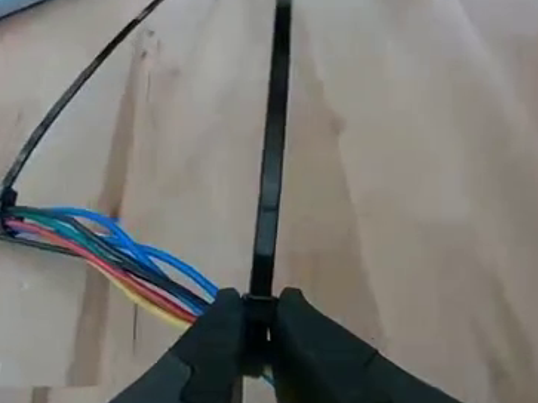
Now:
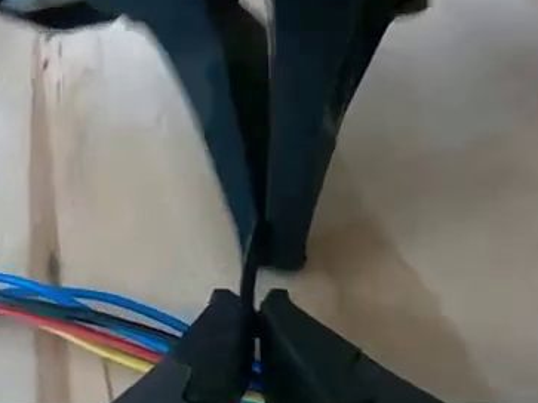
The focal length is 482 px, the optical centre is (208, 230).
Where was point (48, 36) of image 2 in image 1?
[149, 32]
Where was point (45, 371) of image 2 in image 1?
[94, 287]
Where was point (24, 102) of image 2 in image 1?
[118, 83]
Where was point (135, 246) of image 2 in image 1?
[180, 220]
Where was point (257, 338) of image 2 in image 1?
on the gripper
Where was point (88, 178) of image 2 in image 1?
[156, 159]
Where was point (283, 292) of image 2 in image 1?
on the gripper
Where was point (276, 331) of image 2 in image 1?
on the gripper
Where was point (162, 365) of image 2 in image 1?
on the gripper
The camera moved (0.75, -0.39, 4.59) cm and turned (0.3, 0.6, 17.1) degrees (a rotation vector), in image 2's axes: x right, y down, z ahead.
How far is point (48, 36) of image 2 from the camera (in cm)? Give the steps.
Match in image 1: (149, 32)
Lens distortion: small
Corrected for the turn = (149, 32) rotated by (-0.3, -0.6, -17.1) degrees = (89, 61)
Disparity in x = 89 − 48 = 41 px
Pixels from centre = 89 − 208 = -119 px
Depth = (focal length × move right − pixels from centre × move ahead) ÷ disparity = (482 × 0.75 − (-119) × 4.59) ÷ 41 = (361.5 − (-546.21)) ÷ 41 = 907.71 ÷ 41 = 22.1 cm
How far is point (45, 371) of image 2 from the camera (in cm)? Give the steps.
Match in image 1: (94, 287)
Lens distortion: small
Corrected for the turn = (94, 287) rotated by (-0.3, -0.6, -17.1) degrees = (111, 322)
Disparity in x = 111 − 45 = 66 px
Pixels from centre = 111 − 208 = -97 px
Depth = (focal length × move right − pixels from centre × move ahead) ÷ disparity = (482 × 0.75 − (-97) × 4.59) ÷ 66 = (361.5 − (-445.23)) ÷ 66 = 806.73 ÷ 66 = 12.2 cm
